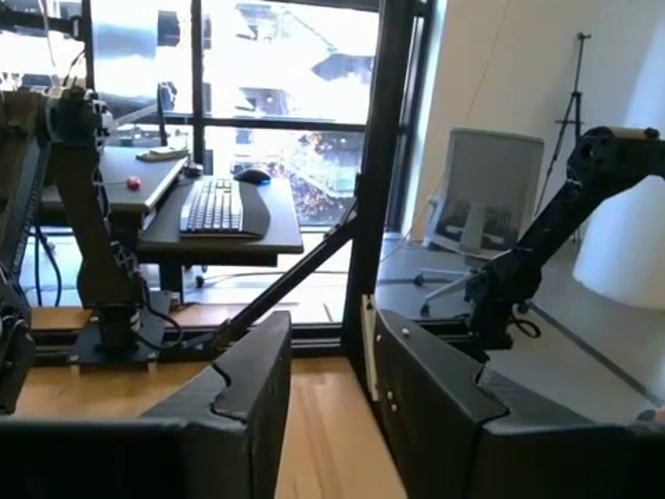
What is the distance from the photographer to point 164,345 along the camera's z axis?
0.674 meters

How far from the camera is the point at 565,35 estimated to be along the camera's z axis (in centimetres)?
311.4

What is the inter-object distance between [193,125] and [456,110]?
5.880 feet

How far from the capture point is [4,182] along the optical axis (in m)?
0.311

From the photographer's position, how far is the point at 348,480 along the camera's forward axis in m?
0.514

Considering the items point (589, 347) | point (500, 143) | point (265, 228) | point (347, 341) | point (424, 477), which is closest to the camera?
point (424, 477)

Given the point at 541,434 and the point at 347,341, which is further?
the point at 347,341

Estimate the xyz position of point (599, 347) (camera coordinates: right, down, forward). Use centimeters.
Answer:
(125.5, 46.3, 221.4)

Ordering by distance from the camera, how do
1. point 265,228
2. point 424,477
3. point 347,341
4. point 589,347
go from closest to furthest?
point 424,477 → point 347,341 → point 265,228 → point 589,347

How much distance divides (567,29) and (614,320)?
193.1 cm

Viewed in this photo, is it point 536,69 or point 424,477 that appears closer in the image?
point 424,477

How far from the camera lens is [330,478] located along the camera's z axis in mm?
513

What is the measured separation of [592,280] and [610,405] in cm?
126.8

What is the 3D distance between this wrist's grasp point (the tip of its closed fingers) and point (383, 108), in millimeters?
525

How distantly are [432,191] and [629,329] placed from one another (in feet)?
4.669

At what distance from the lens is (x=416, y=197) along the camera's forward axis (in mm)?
3269

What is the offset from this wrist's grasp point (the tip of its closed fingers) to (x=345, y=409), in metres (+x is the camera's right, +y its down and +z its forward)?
(0.016, 0.204, 0.518)

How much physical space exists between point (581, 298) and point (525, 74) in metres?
1.541

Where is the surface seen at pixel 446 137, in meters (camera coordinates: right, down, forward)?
(0.782, -0.772, 3.187)

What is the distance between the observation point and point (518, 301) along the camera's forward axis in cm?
76.1

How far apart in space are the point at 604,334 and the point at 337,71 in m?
2.128

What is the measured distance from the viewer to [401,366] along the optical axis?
0.287ft

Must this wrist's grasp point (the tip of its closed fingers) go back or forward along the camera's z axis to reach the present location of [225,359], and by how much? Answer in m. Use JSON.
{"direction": "back", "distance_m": 0.033}

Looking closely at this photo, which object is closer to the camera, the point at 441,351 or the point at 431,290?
the point at 441,351

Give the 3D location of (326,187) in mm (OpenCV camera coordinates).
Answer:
(-49, -417, 3053)

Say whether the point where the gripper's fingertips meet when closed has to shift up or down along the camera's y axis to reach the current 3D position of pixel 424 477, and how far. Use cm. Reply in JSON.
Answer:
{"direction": "down", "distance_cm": 1.9}

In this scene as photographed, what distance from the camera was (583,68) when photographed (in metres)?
3.224
